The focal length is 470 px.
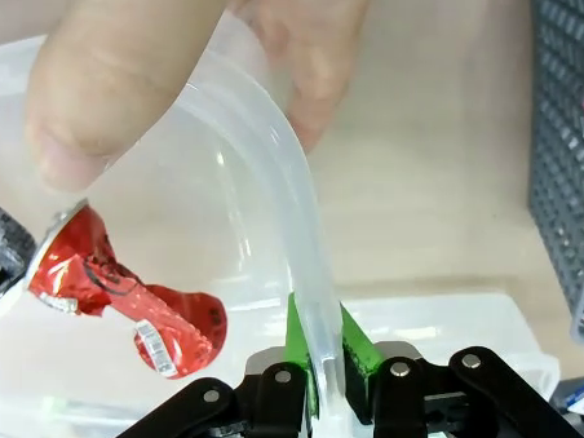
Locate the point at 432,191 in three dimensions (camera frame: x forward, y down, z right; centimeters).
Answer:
(35.0, -2.1, 10.7)

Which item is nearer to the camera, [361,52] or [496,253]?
[361,52]

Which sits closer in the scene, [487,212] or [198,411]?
[198,411]

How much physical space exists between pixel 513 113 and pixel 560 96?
5.7 cm

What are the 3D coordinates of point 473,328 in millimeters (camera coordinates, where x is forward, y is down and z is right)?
(391, 98, 161)

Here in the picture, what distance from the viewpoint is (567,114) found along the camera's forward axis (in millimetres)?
241

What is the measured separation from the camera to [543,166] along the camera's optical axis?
0.30 meters

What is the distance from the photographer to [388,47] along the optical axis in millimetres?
282

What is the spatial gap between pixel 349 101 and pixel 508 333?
244 mm

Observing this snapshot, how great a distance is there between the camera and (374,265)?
398 mm

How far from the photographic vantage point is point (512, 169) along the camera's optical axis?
13.21 inches

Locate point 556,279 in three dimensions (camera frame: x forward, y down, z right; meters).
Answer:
(0.410, 0.061, 0.259)

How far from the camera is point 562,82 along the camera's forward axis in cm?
24.0

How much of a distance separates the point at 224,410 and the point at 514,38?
11.32 inches

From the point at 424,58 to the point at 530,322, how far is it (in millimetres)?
319

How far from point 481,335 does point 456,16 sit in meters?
0.27

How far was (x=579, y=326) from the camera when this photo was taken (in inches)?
10.61

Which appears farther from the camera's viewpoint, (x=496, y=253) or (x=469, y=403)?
(x=496, y=253)

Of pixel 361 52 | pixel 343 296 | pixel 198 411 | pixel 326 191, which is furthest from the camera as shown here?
pixel 343 296

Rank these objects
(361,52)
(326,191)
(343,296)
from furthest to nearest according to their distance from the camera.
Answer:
(343,296) > (326,191) > (361,52)

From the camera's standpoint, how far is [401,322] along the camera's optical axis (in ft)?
1.37

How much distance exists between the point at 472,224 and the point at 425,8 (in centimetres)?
18.4

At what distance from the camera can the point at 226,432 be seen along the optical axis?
9.9 cm
